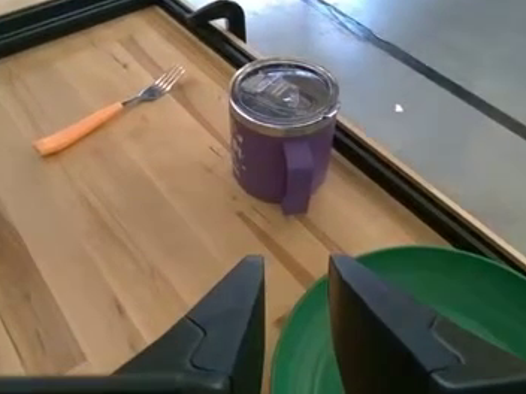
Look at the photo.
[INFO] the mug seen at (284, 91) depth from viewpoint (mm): 446
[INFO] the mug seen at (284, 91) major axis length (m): 0.147
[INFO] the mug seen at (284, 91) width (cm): 9.4
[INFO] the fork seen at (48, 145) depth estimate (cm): 53.7
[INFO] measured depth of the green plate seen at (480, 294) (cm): 40.6
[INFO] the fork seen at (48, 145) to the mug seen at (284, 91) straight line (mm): 274
